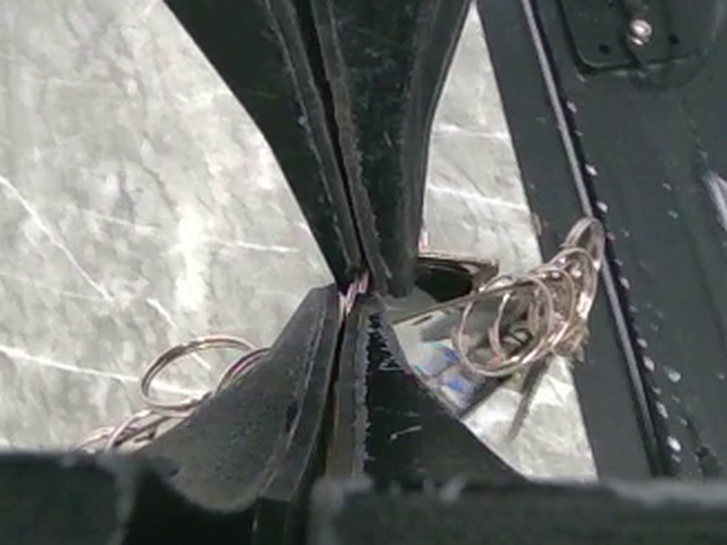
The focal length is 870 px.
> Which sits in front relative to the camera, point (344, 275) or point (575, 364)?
point (344, 275)
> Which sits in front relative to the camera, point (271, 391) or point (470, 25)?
point (271, 391)
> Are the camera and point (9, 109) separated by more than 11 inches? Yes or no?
yes
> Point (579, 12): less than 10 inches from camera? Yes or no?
no
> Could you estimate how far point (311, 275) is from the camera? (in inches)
16.9
